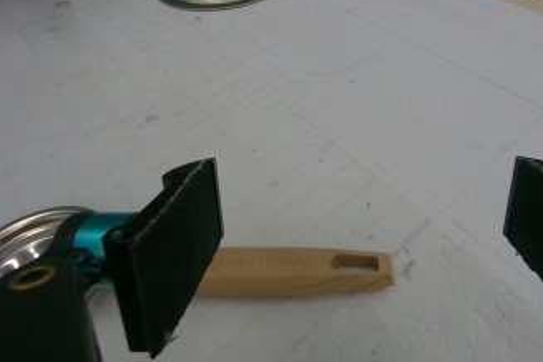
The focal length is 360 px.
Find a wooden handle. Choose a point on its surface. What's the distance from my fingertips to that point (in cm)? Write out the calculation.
Where the fingertips would meet: pixel (353, 183), depth ≈ 11.2 cm
Wooden handle: pixel (251, 271), depth ≈ 16.1 cm
Ahead = object depth − fingertip depth = 16.1 − 11.2 = 4.9 cm
Right of the fingertips ≈ -4.1 cm
Down from the fingertips ≈ 4.2 cm
Straight-line distance = √(ahead² + right² + down²) = √(4.9² + (-4.1)² + 4.2²) = 7.6 cm
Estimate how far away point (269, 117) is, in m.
0.25
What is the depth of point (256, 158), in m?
0.23
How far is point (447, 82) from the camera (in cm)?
27.5
